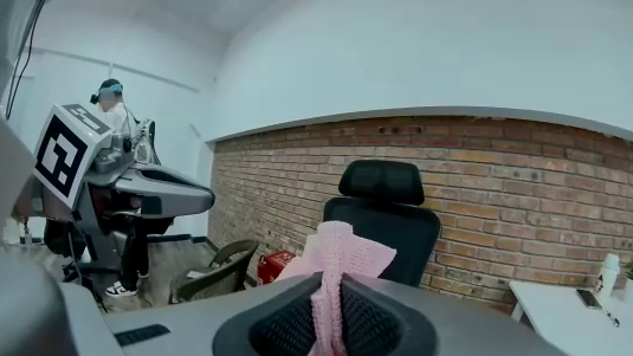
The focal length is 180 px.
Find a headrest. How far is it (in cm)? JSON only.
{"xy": [367, 179], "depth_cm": 85.8}
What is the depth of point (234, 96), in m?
1.963
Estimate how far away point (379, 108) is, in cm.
95.2
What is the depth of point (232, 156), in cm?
215.2
